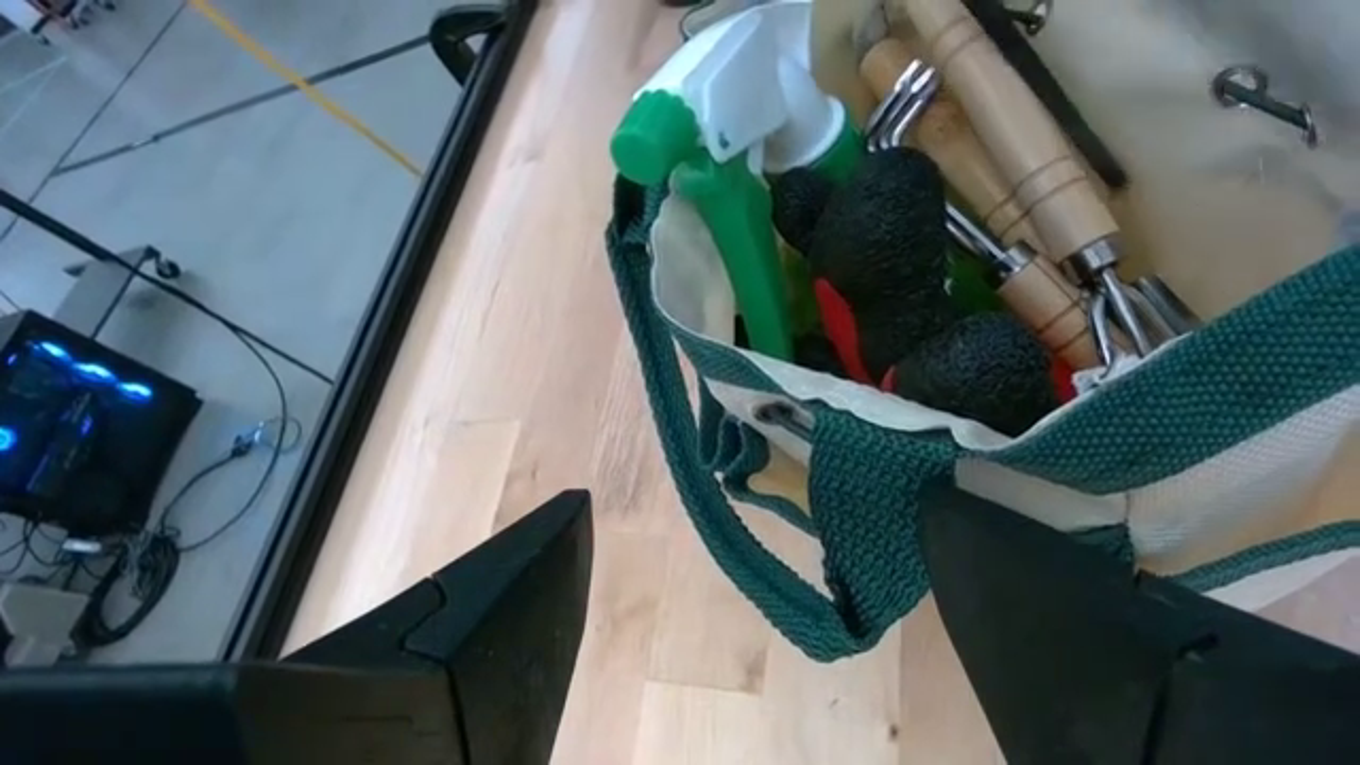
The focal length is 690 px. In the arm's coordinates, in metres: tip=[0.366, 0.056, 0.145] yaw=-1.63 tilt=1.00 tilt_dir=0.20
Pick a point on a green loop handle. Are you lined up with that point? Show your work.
Green loop handle: at (851, 564)
Going straight down, the gripper lands at: (894, 688)
Error right in the picture ≈ 0.011 m, ignoring height (the point only appears left of the landing spot because of the viewpoint)
Error up in the picture ≈ -0.002 m
Picture right, in the arm's axes = (cos(yaw), sin(yaw)) = (cos(-1.63), sin(-1.63)) = (-0.059, -0.998)
Picture up, in the arm's axes = (-sin(yaw), cos(yaw)) = (0.998, -0.059)
Move = error right × picture right + error up × picture up = 0.011 × (-0.059, -0.998) + (-0.002) × (0.998, -0.059) = (-0.003, -0.011) m
New position = tip + move = (0.366, 0.056) + (-0.003, -0.011) = (0.363, 0.045) m
Length of the move = √((-0.003)² + (-0.011)²) = 0.011 m
Lined up (within 0.02 m)? 0.011 < 0.02, so yes
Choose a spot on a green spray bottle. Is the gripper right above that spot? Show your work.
Green spray bottle: at (712, 149)
Going straight down, the gripper lands at: (894, 688)
Error right in the picture ≈ -0.001 m
Error up in the picture ≈ 0.083 m
Picture right, in the arm's axes = (cos(yaw), sin(yaw)) = (cos(-1.63), sin(-1.63)) = (-0.059, -0.998)
Picture up, in the arm's axes = (-sin(yaw), cos(yaw)) = (0.998, -0.059)
Move = error right × picture right + error up × picture up = -0.001 × (-0.059, -0.998) + 0.083 × (0.998, -0.059) = (0.083, -0.004) m
New position = tip + move = (0.366, 0.056) + (0.083, -0.004) = (0.449, 0.052) m
Length of the move = √(0.083² + (-0.004)²) = 0.083 m
Lined up (within 0.02 m)? 0.083 ≥ 0.02, so no
